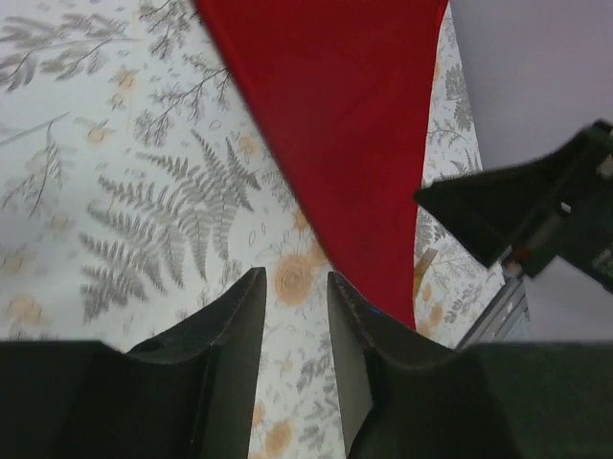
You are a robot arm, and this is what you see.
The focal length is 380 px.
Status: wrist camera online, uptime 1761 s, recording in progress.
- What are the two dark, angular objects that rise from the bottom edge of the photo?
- Gripper fingers
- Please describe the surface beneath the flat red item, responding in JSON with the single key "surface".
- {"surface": "white covering with a leaf print"}
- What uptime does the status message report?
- 1761 s
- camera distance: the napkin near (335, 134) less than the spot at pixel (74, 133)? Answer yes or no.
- No.
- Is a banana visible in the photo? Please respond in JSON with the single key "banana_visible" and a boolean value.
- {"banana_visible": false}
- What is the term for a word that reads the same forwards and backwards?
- Such a word is called a palindrome.
